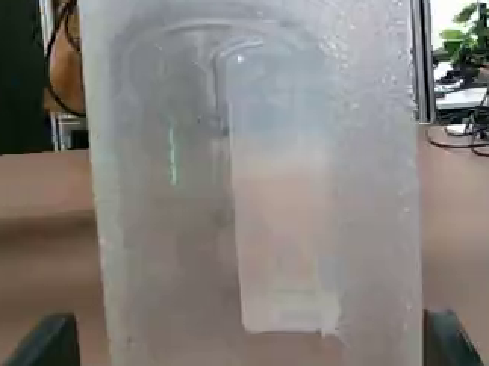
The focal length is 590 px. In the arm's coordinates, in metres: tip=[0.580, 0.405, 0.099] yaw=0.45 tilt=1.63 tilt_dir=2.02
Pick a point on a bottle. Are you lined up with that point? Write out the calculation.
Bottle: at (258, 129)
Spot straight below the gripper: below the picture
Gap right in the picture ≈ 0.005 m
Gap up in the picture ≈ -0.020 m (measured in the arm's xy plane; from this camera angle, the point appears above the landing spot)
Picture right, in the arm's axes = (cos(yaw), sin(yaw)) = (cos(0.45), sin(0.45)) = (0.900, 0.435)
Picture up, in the arm's axes = (-sin(yaw), cos(yaw)) = (-0.435, 0.900)
Move = gap right × picture right + gap up × picture up = 0.005 × (0.900, 0.435) + (-0.020) × (-0.435, 0.900) = (0.013, -0.016) m
Target = tip + move = (0.580, 0.405) + (0.013, -0.016) = (0.593, 0.389) m
Length of the move = √(0.013² + (-0.016)²) = 0.021 m
Lined up (within 0.02 m)? 0.021 ≥ 0.02, so no
